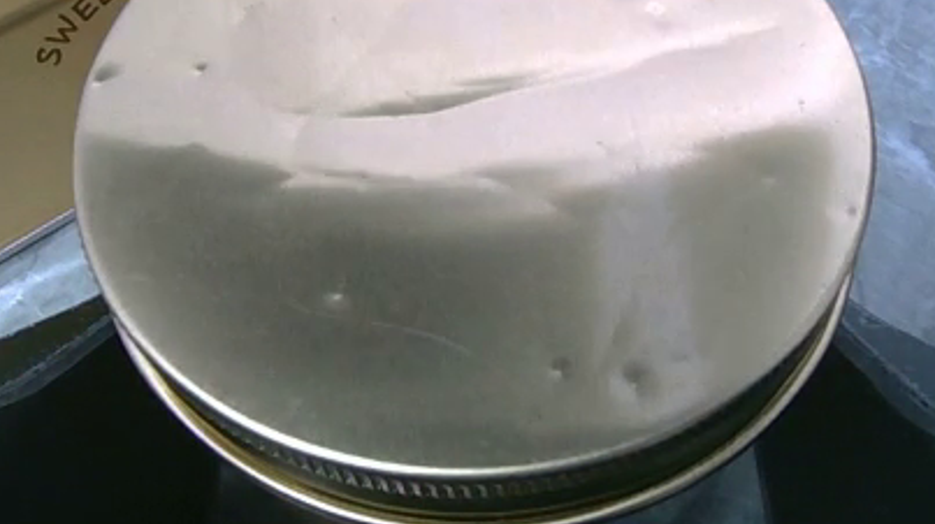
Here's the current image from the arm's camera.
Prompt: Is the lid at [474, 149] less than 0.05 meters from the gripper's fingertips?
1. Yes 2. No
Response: 2

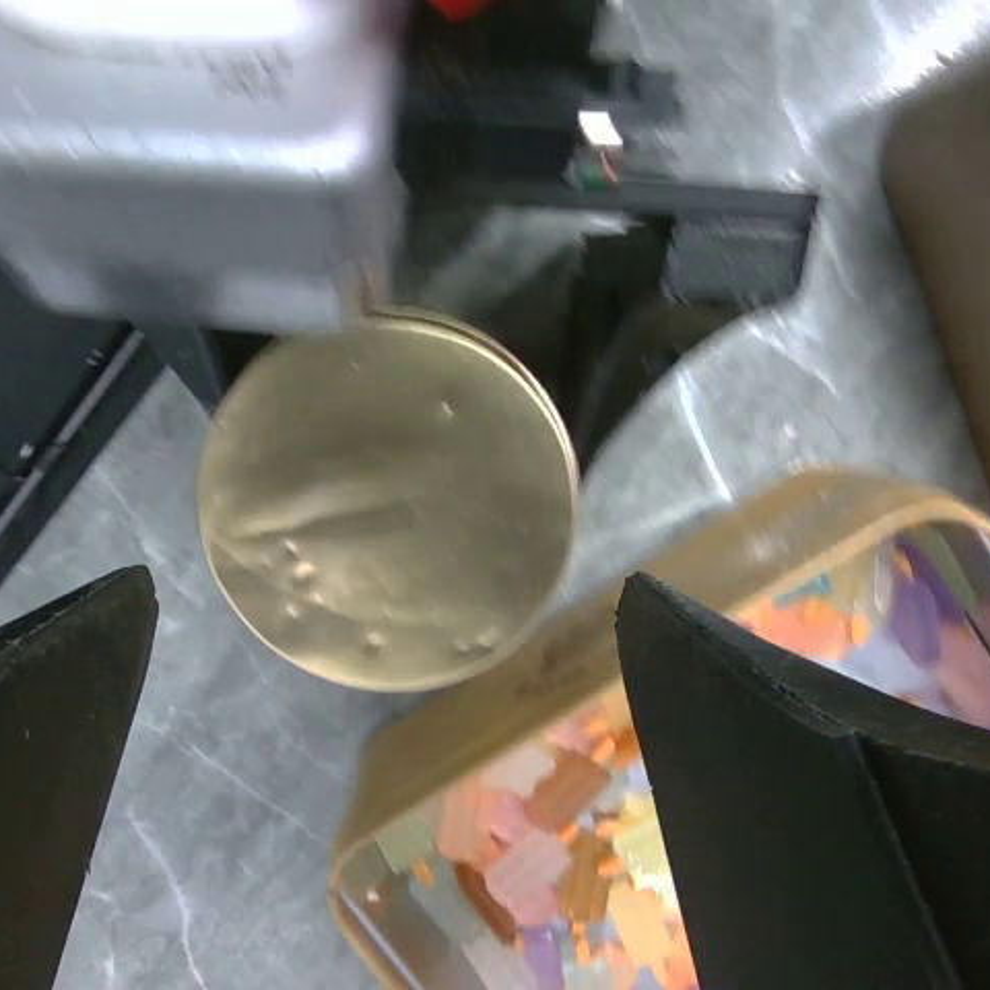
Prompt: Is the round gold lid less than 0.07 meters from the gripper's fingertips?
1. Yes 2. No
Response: 1

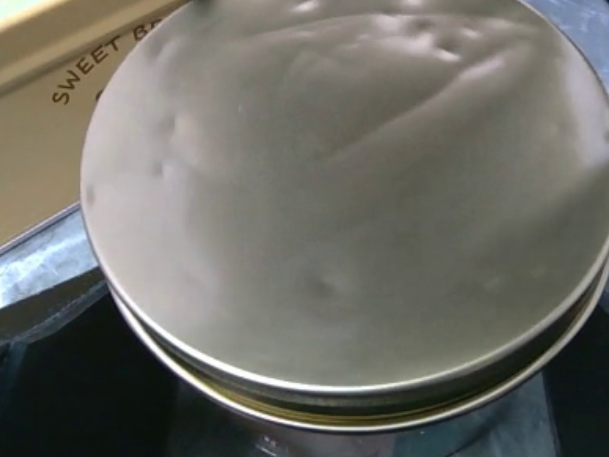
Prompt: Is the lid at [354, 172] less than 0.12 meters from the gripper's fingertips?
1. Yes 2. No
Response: 1

